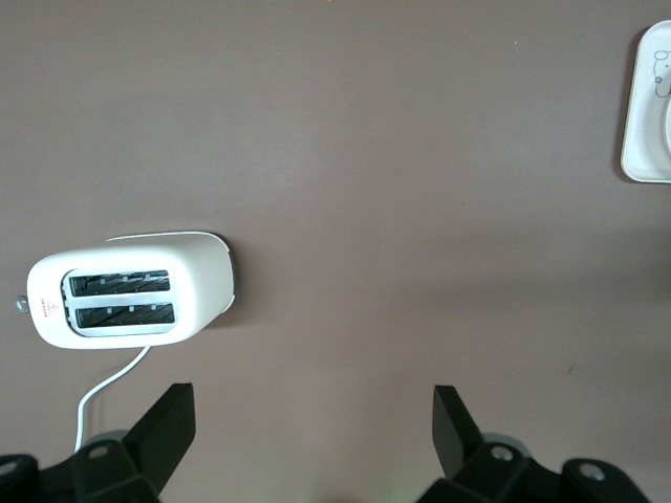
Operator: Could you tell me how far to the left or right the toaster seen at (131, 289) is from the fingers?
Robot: 10.3in left
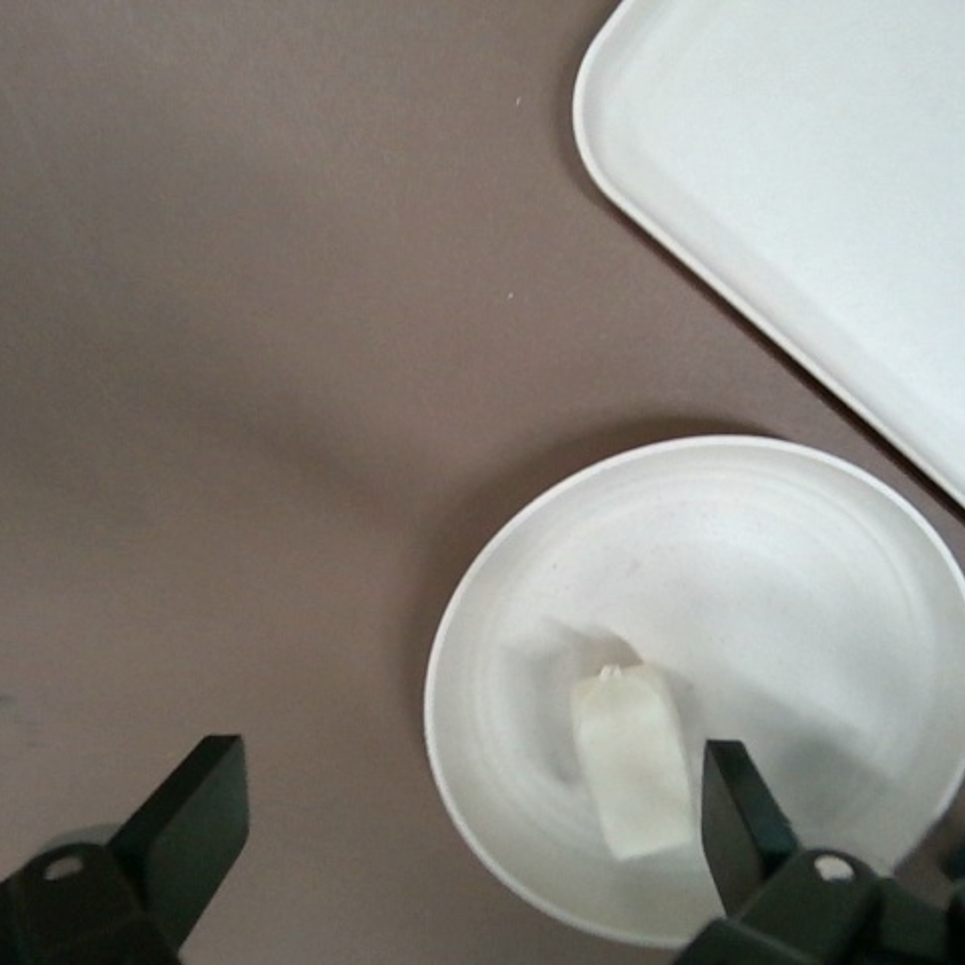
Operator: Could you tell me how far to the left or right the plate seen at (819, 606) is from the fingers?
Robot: 4.8in right
